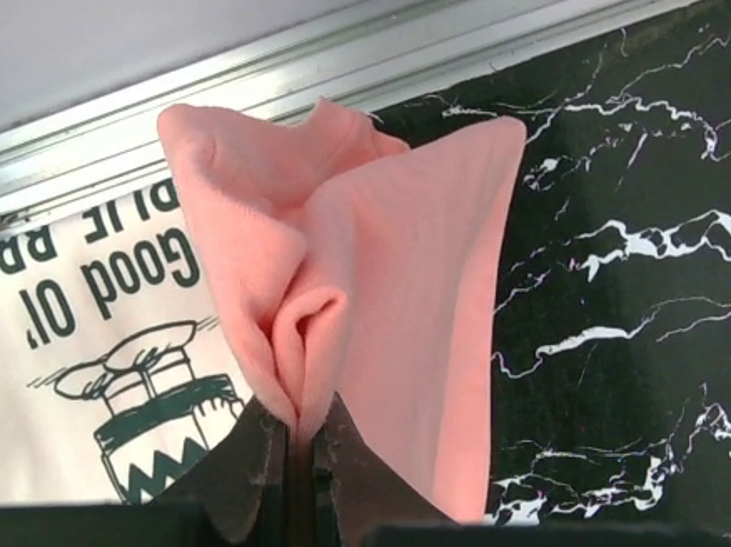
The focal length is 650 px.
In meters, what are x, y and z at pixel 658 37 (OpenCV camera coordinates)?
(0.144, -0.116, 0.343)

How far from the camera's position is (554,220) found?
1.142ft

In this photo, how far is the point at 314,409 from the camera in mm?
115

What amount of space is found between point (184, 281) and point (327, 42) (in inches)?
5.64

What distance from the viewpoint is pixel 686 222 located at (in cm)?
35.1

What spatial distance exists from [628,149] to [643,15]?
0.065 m

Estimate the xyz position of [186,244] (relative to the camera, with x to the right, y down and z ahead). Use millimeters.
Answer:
(-90, -15, 322)

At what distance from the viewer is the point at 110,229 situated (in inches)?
12.56

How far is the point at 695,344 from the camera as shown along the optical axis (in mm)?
357

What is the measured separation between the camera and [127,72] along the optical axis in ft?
1.077

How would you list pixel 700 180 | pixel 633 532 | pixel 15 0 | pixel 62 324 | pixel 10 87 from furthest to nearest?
1. pixel 700 180
2. pixel 62 324
3. pixel 10 87
4. pixel 15 0
5. pixel 633 532

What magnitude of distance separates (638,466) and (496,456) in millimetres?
78

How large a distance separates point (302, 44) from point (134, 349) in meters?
0.181

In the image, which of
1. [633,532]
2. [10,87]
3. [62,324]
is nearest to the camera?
[633,532]

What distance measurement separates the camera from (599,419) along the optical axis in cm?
35.8

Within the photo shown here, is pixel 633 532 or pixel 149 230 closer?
pixel 633 532

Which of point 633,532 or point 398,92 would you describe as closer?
point 633,532

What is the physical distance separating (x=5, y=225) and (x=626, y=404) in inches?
14.20

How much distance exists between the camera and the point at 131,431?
1.069 ft

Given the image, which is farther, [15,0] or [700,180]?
[700,180]

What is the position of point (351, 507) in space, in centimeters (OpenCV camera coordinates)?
(-0.2, 2.9, 7.8)

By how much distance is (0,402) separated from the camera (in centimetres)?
31.7

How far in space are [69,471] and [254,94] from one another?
22.2cm
